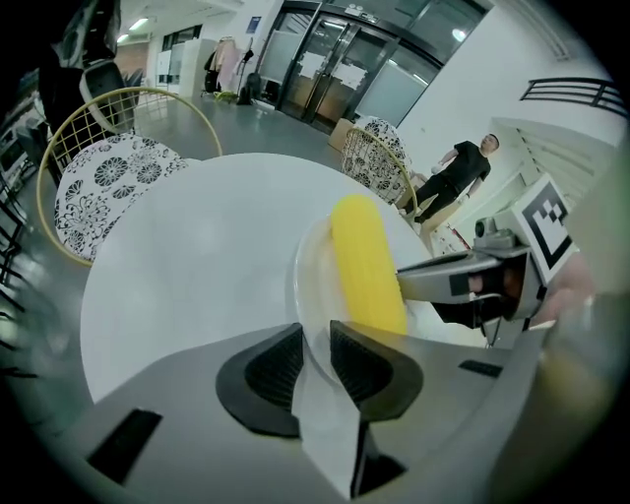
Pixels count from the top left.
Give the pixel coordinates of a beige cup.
I'd need a view that shows the beige cup, and this one doesn't.

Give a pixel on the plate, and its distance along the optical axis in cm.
x=309, y=261, 14.5 cm

